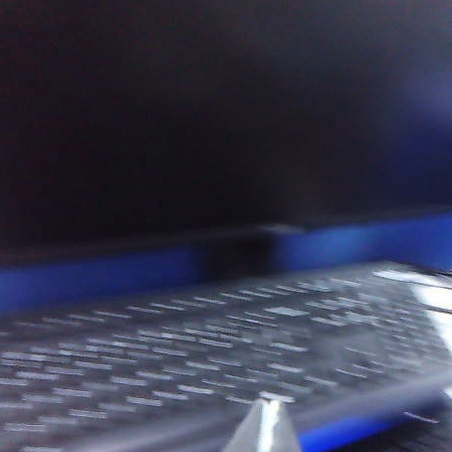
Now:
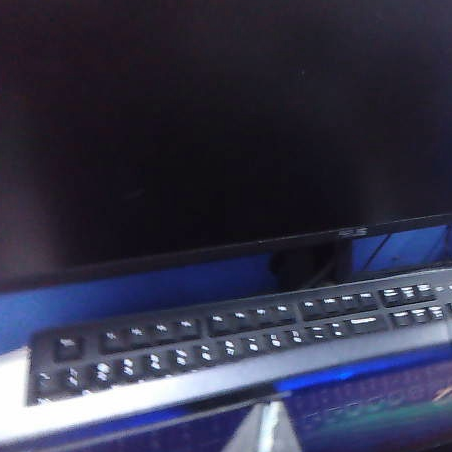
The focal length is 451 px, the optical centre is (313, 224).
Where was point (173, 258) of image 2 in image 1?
[97, 240]
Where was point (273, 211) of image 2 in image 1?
[201, 200]
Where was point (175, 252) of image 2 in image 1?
[100, 234]
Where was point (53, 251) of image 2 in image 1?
out of view
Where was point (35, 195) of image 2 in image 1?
out of view
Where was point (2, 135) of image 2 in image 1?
out of view
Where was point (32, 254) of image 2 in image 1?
out of view
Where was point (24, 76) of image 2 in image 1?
out of view
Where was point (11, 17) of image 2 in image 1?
out of view
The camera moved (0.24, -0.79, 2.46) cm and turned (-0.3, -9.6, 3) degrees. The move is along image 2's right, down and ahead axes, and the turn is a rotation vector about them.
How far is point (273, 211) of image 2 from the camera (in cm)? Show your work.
In image 1: (201, 200)
Lens distortion: small
Corrected for the turn = (201, 200) rotated by (0.3, 9.6, -3) degrees = (278, 202)
Parallax in y = 202 − 211 = -9 px, too small to triangulate
Depth by eye ≈ 34.4 cm
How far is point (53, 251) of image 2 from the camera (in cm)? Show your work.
In image 1: out of view, so can't triangulate
Depth by eye ≈ 29.2 cm
